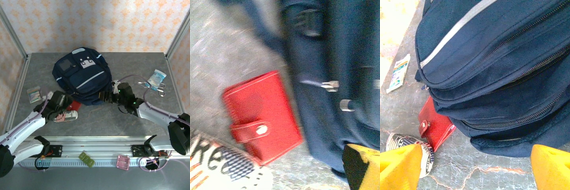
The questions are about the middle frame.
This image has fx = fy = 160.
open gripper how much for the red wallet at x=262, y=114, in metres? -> 0.082 m.
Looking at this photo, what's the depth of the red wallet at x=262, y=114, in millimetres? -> 190 mm.
